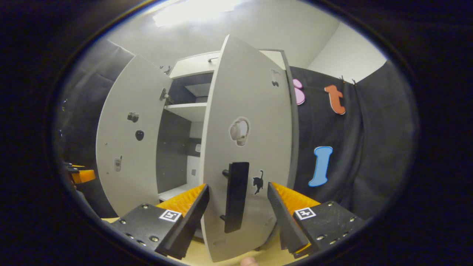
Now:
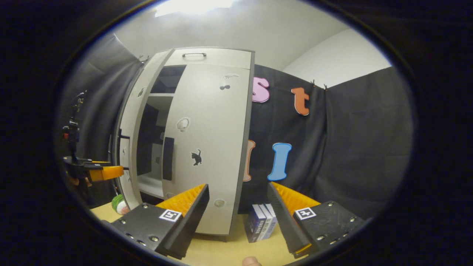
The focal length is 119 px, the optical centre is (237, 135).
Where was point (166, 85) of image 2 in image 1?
[195, 94]
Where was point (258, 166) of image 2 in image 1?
[301, 172]
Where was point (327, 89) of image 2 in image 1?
[356, 84]
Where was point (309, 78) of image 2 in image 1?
[337, 74]
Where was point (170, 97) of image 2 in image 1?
[203, 107]
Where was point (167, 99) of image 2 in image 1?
[200, 109]
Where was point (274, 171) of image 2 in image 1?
[315, 177]
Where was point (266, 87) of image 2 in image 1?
[300, 88]
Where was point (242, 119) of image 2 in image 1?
[290, 126]
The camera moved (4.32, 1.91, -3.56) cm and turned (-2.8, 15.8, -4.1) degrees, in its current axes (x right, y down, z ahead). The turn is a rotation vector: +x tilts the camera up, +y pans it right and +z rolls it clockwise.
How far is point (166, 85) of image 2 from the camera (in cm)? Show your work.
Same point in image 1: (195, 94)
Lens distortion: too large to triangulate
Estimated depth ≈ 58.5 cm
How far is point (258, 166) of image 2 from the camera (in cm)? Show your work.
Same point in image 1: (301, 172)
Lens distortion: too large to triangulate
Estimated depth ≈ 73.6 cm
